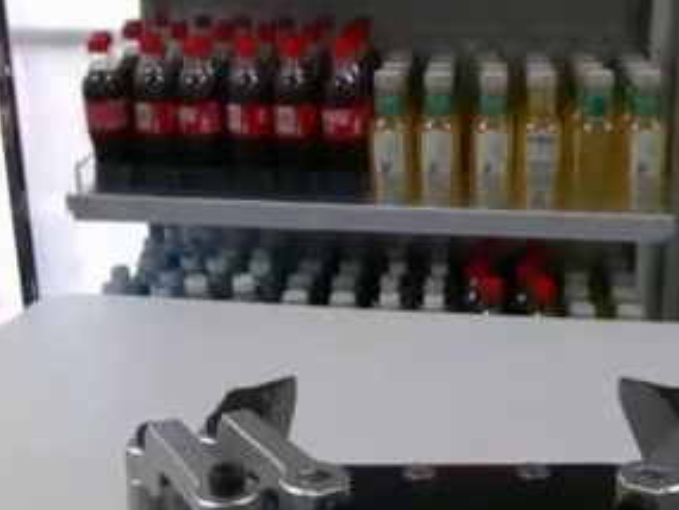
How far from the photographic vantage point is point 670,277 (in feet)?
3.537

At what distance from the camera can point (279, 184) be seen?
45.96 inches

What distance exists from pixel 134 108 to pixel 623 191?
28.27 inches

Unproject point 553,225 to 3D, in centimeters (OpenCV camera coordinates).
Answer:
(30.1, -4.2, 107.7)

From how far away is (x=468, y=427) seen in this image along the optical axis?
46.4cm

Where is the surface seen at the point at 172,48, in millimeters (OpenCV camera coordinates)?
(-242, -303, 1162)

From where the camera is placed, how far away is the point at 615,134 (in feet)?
3.494

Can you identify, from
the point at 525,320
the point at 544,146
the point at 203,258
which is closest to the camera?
the point at 525,320

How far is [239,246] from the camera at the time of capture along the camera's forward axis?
136.8cm

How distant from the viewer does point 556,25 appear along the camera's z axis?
1.335 m

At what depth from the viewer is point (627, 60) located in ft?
3.590

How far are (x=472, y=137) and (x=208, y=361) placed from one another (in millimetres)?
653

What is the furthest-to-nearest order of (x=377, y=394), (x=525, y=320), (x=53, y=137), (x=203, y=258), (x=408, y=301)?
1. (x=53, y=137)
2. (x=203, y=258)
3. (x=408, y=301)
4. (x=525, y=320)
5. (x=377, y=394)

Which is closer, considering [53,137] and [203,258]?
[203,258]

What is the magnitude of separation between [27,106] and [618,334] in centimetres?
170.7

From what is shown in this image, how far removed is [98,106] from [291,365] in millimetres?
766

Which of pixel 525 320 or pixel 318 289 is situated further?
pixel 318 289

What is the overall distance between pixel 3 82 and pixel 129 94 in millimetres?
169

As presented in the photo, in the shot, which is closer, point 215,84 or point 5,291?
point 215,84

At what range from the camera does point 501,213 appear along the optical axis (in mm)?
1092

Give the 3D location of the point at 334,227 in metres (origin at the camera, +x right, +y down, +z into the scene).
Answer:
(-0.004, -0.041, 1.137)

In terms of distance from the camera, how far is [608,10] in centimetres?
131.8
